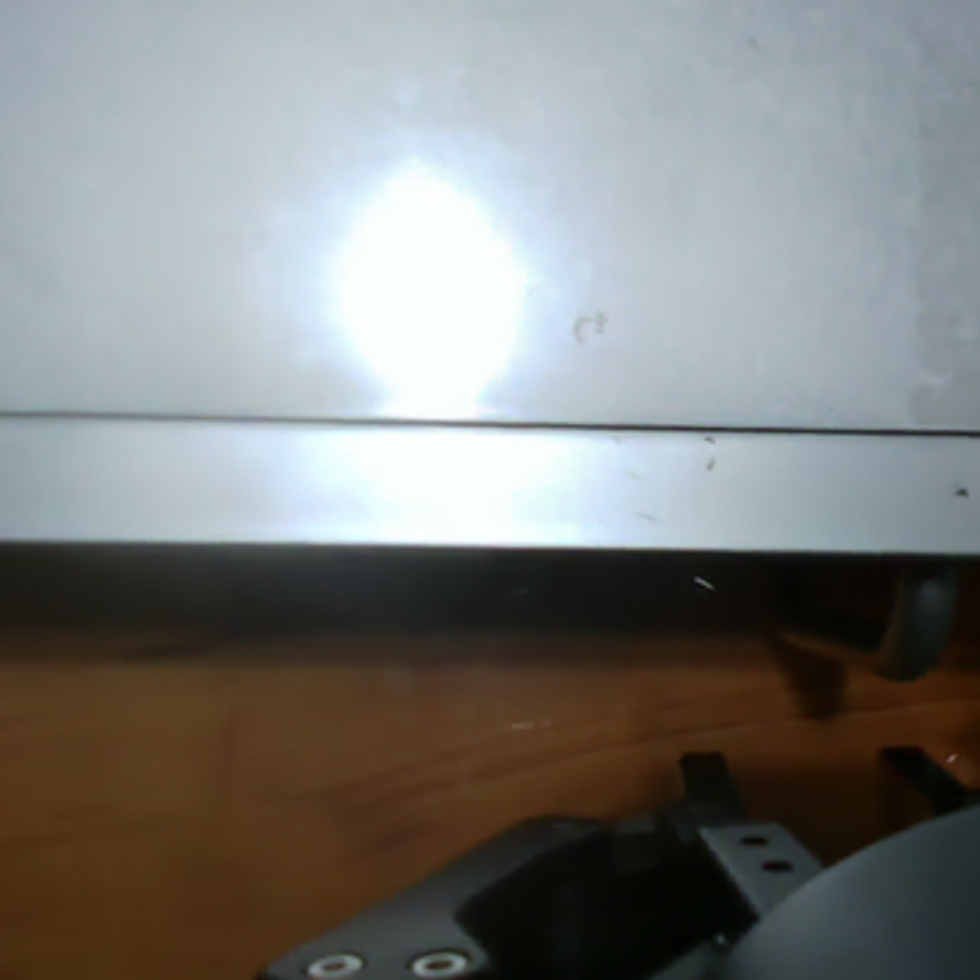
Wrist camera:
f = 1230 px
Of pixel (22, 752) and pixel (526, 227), pixel (22, 752) is lower.
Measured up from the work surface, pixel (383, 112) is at 26.8cm.
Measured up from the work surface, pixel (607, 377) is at 26.8cm.
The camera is 49.4cm above the work surface.
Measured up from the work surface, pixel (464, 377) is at 26.8cm.
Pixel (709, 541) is 26.6cm above the work surface.
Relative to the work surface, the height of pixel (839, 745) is 0.0cm.
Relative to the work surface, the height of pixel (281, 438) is 26.7cm.
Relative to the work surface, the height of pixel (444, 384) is 26.8cm.
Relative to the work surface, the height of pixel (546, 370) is 26.8cm.
